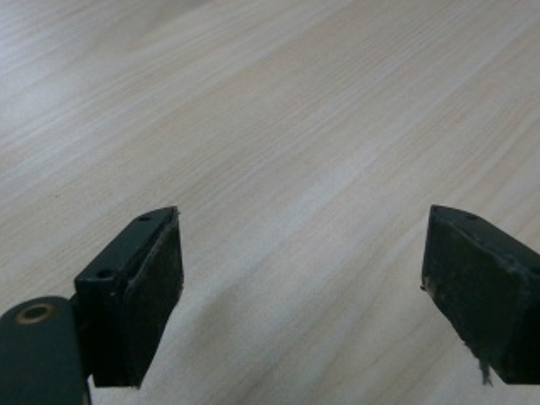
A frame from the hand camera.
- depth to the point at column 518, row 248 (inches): 2.8
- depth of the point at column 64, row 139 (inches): 6.3
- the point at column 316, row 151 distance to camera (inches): 6.1
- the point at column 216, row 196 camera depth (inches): 5.7
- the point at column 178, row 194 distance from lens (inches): 5.7
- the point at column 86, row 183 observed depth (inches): 5.9
